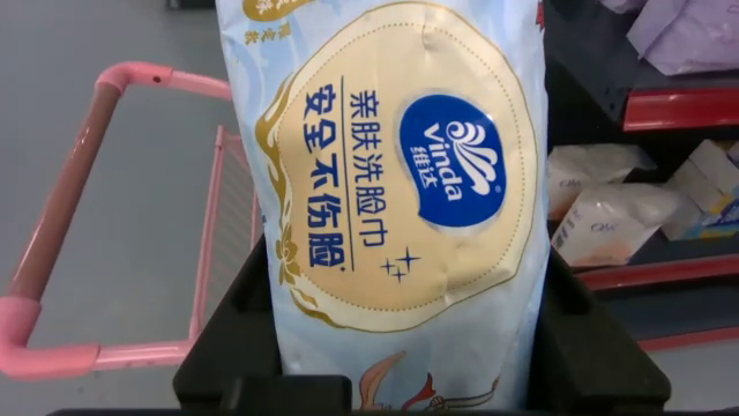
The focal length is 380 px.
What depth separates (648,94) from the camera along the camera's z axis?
0.39m

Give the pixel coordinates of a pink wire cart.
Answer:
[225,218]

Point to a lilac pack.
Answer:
(693, 29)

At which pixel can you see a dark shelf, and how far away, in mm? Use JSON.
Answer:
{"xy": [681, 108], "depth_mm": 402}

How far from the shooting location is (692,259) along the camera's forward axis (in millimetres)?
761

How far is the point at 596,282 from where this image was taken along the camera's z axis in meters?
0.73

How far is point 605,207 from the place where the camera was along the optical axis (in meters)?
0.62

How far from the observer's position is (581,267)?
2.379 feet
